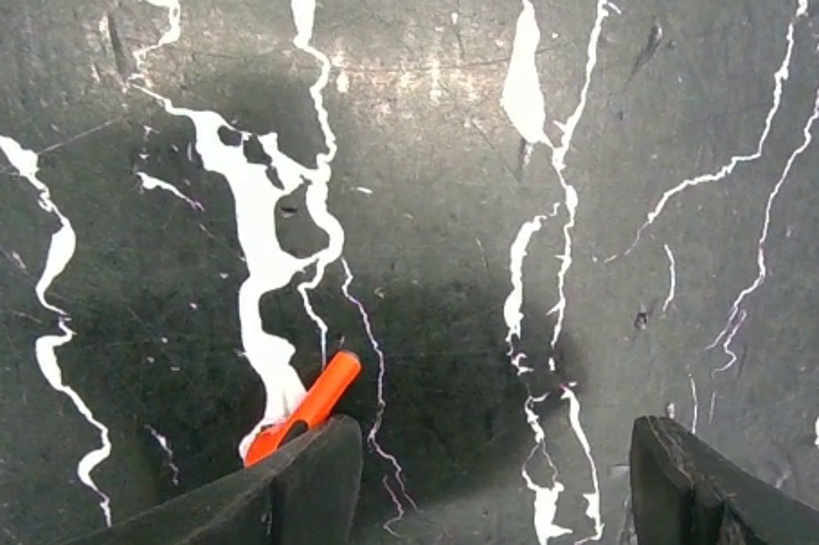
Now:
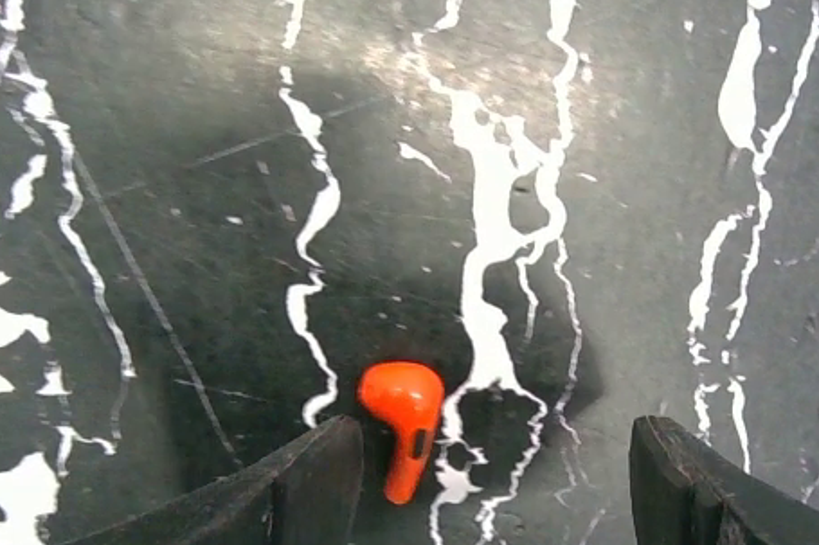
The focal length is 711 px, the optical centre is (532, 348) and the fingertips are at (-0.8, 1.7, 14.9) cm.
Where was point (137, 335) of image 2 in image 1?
out of view
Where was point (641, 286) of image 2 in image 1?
[444, 300]
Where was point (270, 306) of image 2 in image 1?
[15, 362]
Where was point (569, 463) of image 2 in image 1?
[393, 491]
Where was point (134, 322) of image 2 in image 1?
out of view
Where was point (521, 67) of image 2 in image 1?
[266, 78]
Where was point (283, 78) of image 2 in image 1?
out of view
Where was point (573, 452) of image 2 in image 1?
[395, 479]
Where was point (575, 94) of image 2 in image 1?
[332, 102]
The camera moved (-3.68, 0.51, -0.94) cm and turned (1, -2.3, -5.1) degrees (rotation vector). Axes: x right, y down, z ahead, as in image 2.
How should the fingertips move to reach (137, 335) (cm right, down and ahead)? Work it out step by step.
In image 1: out of view, so can't triangulate
Depth ≈ 13.5 cm
Right of the camera = (x − centre x) × depth / focal length = (137 − 532) × 13.5 / 711 = -7.5 cm
Down from the camera = (y − centre y) × depth / focal length = (335 − 348) × 13.5 / 711 = -0.2 cm
From the fingertips = (right, down, depth) − fingertips = (-7.5, -0.2, 13.5) − (-0.8, 1.7, 14.9) = (-6.7, -1.9, -1.4) cm
Would closing now pinch that exact spot? no
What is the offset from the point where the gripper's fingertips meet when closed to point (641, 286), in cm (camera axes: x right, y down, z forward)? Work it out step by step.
In image 1: (444, 300)
Lens distortion: small
Without the rotation = (444, 300) rotated by (-1, 2.3, 5.1) degrees = (477, 306)
Parallax in x = 477 − 641 = -164 px
Pixels from centre = 477 − 532 = -55 px
Depth = (focal length × move right − pixels from centre × move ahead) / parallax = (711 × (-3.68) − (-55) × (-0.94)) / (-164) = (-2616.48 − 51.7) / (-164) = -2668.18 / (-164) = 16.3 cm
Right of the camera = (x − centre x) × depth / focal length = (641 − 532) × 16.3 / 711 = 2.5 cm
Down from the camera = (y − centre y) × depth / focal length = (286 − 348) × 16.3 / 711 = -1.4 cm
From the fingertips = (right, down, depth) − fingertips = (2.5, -1.4, 16.3) − (-0.8, 1.7, 14.9) = (3.3, -3.1, 1.4) cm
Would closing now pinch that exact spot? no
